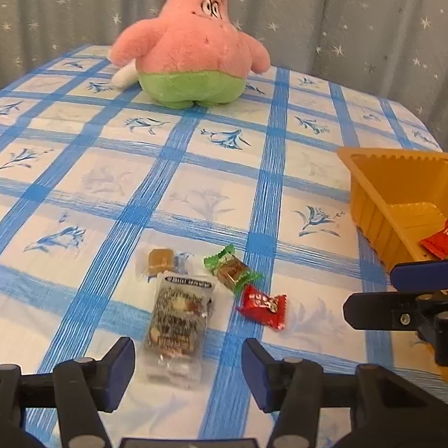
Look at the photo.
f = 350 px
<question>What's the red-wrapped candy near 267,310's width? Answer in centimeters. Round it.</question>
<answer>About 2 centimeters, judging by the image.</answer>
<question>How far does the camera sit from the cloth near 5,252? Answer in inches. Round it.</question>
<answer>Close to 11 inches.</answer>
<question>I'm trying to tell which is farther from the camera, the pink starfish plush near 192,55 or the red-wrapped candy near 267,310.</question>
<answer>The pink starfish plush, by depth.</answer>
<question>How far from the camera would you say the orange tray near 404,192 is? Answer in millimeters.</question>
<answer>Somewhere near 363 millimeters.</answer>
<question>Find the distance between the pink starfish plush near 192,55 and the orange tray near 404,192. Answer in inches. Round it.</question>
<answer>roughly 12 inches</answer>
